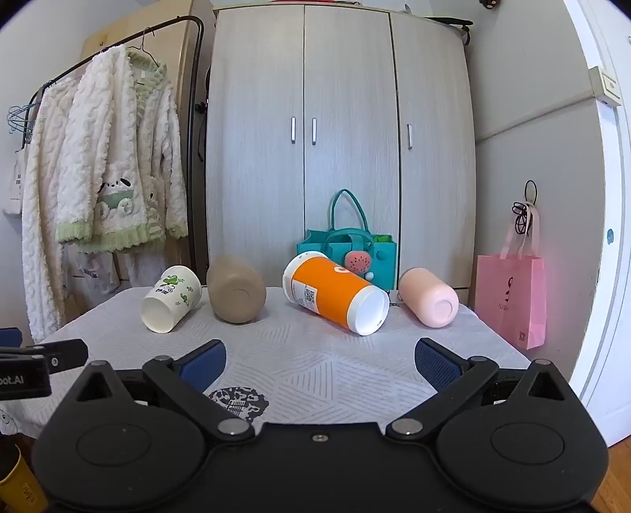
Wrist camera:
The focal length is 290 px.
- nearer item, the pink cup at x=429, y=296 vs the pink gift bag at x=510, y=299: the pink cup
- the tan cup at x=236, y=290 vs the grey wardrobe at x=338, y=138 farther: the grey wardrobe
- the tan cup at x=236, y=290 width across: 76 mm
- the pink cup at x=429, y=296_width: 57 mm
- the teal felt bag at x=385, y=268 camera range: 870 mm
